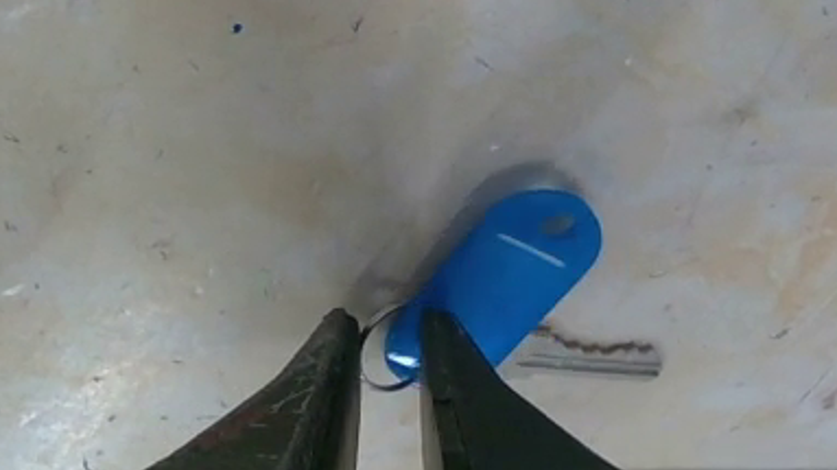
- What's the distance between the gripper's fingertips and the small blue-capped key at (534, 243) in millimetres?
- 29 mm
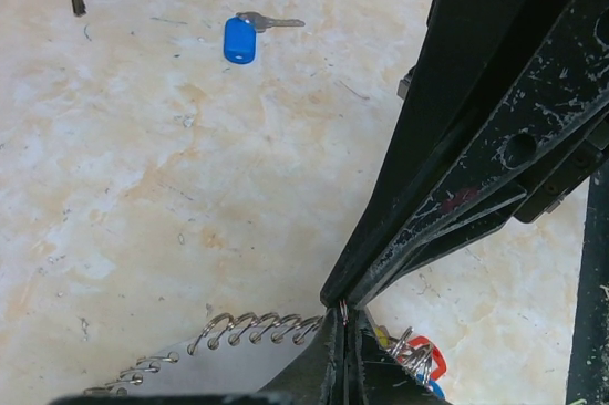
- What's the distance between the gripper's fingertips and the blue tag in millimetres?
- 257 mm
